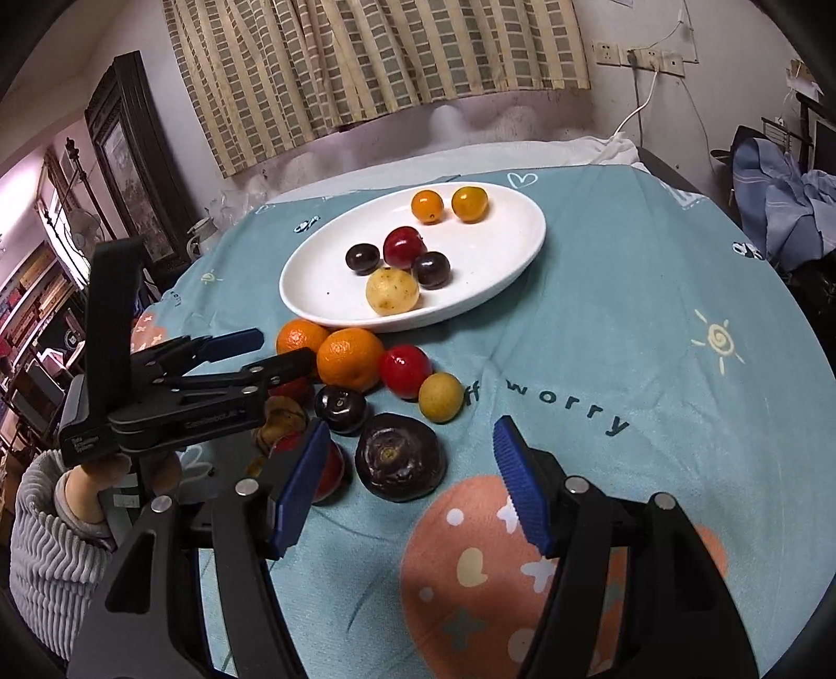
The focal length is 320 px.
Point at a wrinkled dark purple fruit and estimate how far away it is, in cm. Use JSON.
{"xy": [398, 458], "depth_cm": 14.6}
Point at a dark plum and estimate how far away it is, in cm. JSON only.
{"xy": [431, 267], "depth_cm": 25.0}
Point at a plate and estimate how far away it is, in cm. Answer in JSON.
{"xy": [489, 253], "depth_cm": 27.9}
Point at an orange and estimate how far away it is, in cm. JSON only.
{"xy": [349, 356], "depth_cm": 19.1}
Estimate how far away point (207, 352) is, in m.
0.21
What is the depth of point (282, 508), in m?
0.07
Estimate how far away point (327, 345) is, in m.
0.20
